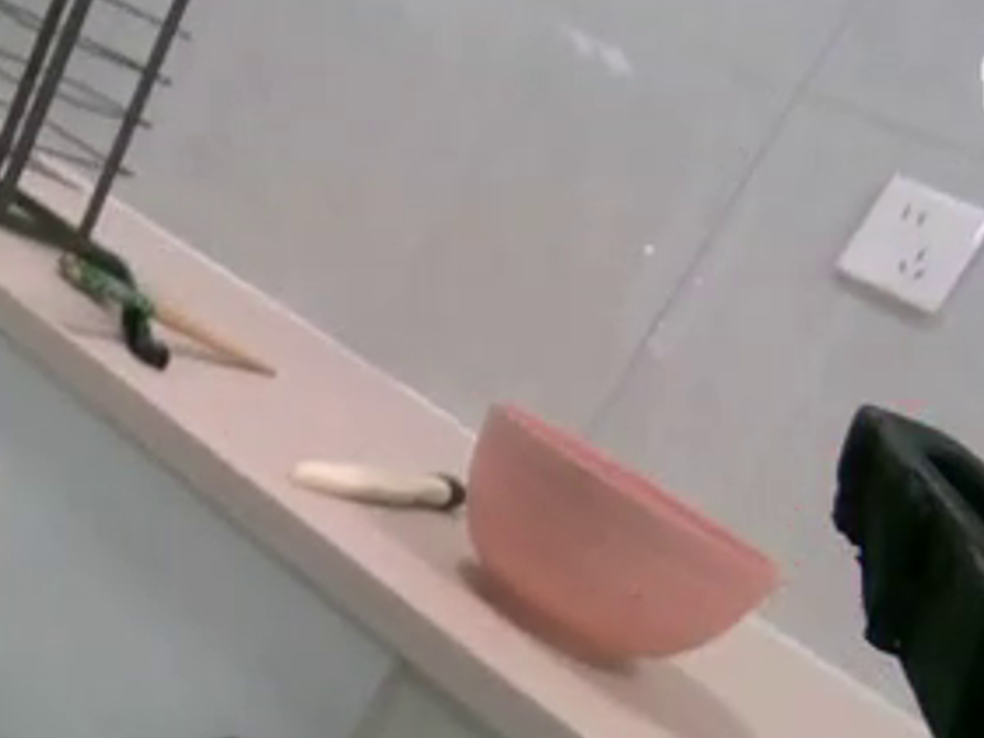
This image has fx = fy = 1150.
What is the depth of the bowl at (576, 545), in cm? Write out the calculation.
Actual size ≈ 12.3 cm
Edges: (471, 482), (723, 634)
Apparent size = √((723 − 471)² + (634 − 482)²) = 294 px
Depth = focal length × actual size / apparent size = 1150 × 12.3 / 294 = 48.1 cm
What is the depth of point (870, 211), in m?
0.927
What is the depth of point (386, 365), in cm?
114.5
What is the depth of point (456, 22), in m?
1.146
